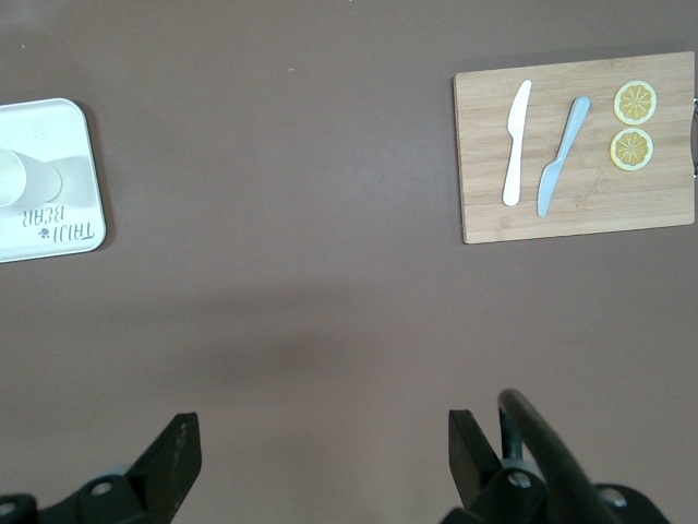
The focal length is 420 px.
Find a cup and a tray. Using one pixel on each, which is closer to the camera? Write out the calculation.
Cup: pixel (22, 174), depth ≈ 53.5 cm
Tray: pixel (55, 235), depth ≈ 62.1 cm
Compare the depths: 53.5 < 62.1
Answer: cup
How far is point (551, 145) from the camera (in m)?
0.588
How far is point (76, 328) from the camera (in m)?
0.637
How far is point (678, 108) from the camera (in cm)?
58.5
